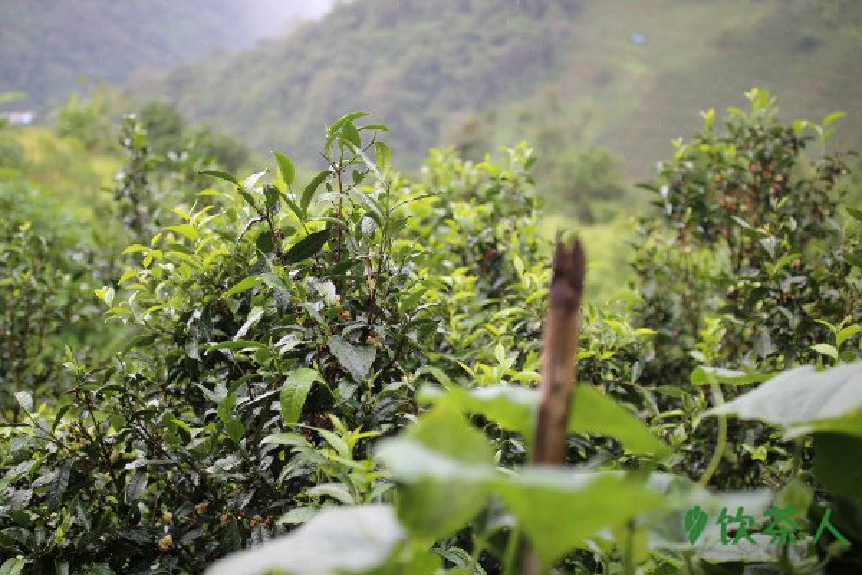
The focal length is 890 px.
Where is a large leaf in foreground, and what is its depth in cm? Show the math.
Position in the image: (572, 505)
Opposite edges: (506, 506), (663, 498)
Apparent size = sqrt((663 - 506)^2 + (506 - 498)^2) = 157 px
Real size: about 10.4 cm
Depth = focal length * real size / apparent size = 890 * 10.4 / 157 = 59.0 cm
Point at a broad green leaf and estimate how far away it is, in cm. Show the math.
Position in the image: (581, 414)
Opposite edges: (423, 391), (667, 446)
Apparent size = sqrt((667 - 423)^2 + (446 - 391)^2) = 250 px
Real size: about 20.0 cm
Depth = focal length * real size / apparent size = 890 * 20.0 / 250 = 71.2 cm
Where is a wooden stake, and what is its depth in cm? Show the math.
Position in the image: (559, 355)
Opposite edges: (548, 465), (576, 240)
Apparent size = sqrt((576 - 548)^2 + (465 - 240)^2) = 227 px
Real size: about 15.1 cm
Depth = focal length * real size / apparent size = 890 * 15.1 / 227 = 59.2 cm
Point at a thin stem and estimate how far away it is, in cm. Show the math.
Position in the image: (719, 440)
Opposite edges: (707, 483), (720, 387)
Apparent size = sqrt((720 - 707)^2 + (483 - 387)^2) = 97 px
Real size: about 9.6 cm
Depth = focal length * real size / apparent size = 890 * 9.6 / 97 = 88.1 cm
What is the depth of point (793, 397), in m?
0.82
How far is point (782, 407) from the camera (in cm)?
81.3
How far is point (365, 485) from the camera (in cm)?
107.8
